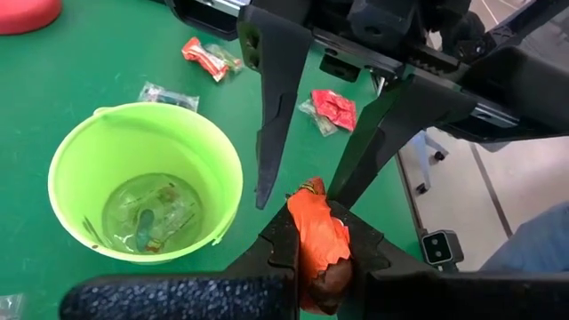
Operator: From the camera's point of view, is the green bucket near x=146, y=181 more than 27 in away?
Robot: no
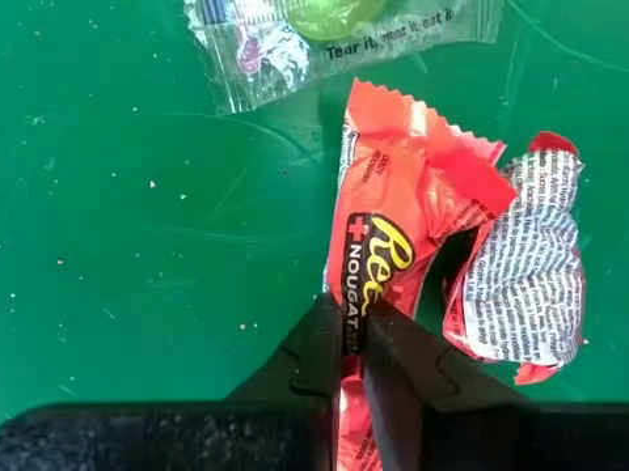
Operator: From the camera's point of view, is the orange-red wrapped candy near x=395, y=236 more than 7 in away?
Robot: no
